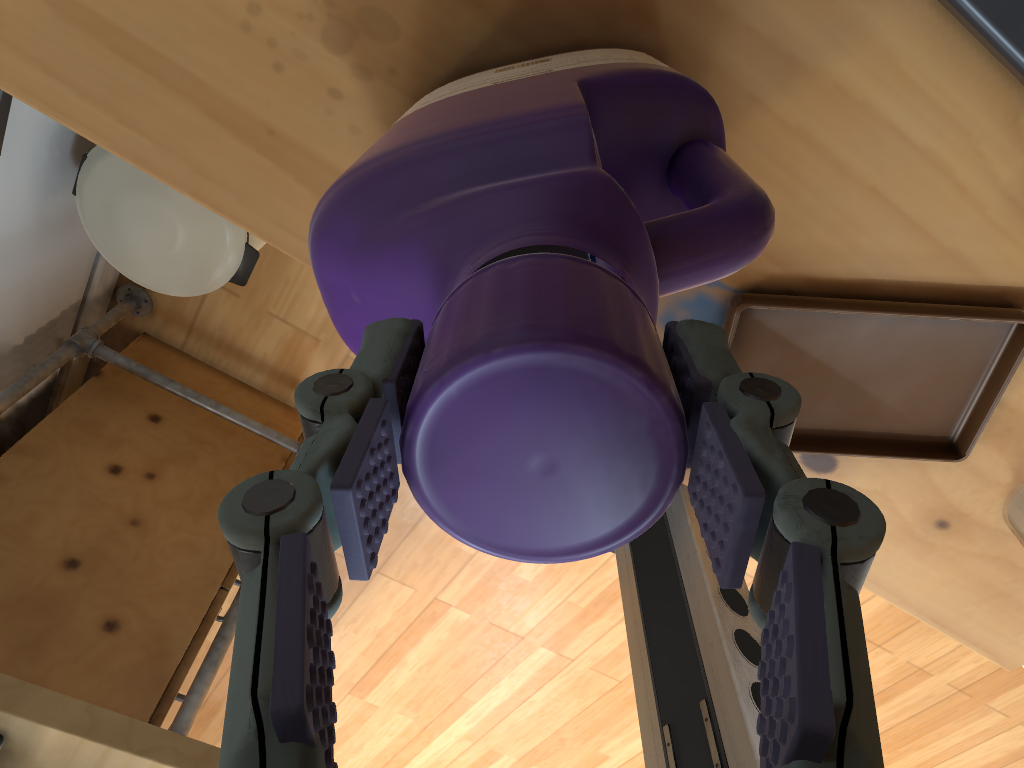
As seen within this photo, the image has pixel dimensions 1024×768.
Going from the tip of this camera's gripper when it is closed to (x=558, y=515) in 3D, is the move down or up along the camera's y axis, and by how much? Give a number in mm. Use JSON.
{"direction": "down", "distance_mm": 24}

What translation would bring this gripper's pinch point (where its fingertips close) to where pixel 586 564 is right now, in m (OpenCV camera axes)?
(0.209, 0.521, 1.687)

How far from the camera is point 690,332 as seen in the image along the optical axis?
0.139 meters

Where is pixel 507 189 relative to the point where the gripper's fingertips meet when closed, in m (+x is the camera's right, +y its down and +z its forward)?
(-0.008, -0.055, 0.030)

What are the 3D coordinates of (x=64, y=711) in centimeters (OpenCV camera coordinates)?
(-54.3, 39.7, 76.4)

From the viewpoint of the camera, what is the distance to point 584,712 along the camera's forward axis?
2.222 meters

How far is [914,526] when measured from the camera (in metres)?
0.533

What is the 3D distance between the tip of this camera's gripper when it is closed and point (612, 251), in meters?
0.049

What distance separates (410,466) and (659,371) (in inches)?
2.02

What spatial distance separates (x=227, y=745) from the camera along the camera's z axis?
71 mm

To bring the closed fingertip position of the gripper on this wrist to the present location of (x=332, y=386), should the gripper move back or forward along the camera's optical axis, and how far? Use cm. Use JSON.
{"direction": "back", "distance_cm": 1.9}

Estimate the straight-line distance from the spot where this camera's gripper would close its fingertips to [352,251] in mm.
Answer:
92

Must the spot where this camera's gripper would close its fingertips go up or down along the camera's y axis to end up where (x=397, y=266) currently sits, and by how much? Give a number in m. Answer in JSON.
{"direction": "up", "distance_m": 0.038}

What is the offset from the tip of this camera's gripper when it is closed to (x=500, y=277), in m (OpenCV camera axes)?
(-0.009, -0.025, -0.006)

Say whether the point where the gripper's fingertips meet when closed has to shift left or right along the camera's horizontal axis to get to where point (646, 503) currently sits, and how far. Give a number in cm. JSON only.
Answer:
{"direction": "right", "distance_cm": 2.0}

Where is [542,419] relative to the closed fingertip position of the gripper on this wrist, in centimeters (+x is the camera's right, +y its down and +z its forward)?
(-0.1, 0.4, -2.3)

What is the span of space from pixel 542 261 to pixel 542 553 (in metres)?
0.063

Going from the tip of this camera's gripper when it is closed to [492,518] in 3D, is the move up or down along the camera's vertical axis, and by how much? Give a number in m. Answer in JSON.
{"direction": "down", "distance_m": 0.025}

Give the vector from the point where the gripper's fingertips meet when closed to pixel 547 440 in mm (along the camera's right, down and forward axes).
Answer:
(0, 8, -21)

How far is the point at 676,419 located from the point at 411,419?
0.049 meters
